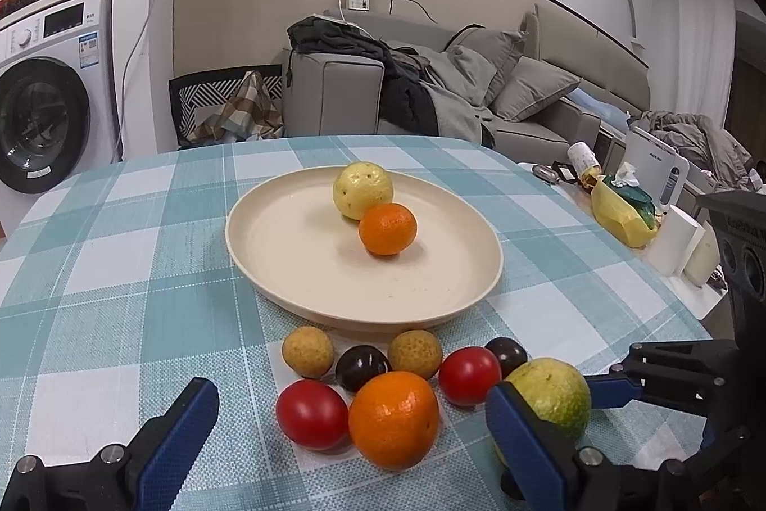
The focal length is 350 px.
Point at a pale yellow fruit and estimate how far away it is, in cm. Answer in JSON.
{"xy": [361, 186], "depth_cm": 24.2}
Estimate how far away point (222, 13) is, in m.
1.171
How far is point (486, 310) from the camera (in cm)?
21.4
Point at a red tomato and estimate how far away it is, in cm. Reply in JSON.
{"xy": [311, 415], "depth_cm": 12.7}
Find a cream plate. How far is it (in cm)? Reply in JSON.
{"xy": [290, 240], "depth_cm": 23.7}
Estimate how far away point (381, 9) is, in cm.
141.5
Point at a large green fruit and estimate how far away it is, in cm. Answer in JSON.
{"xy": [552, 387], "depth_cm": 11.6}
